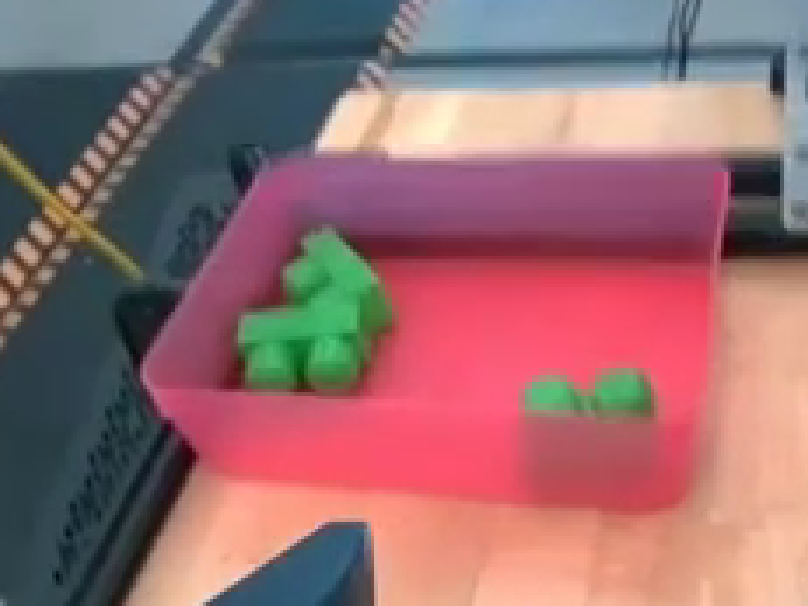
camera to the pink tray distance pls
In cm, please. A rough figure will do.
about 48 cm
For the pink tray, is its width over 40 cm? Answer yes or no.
no
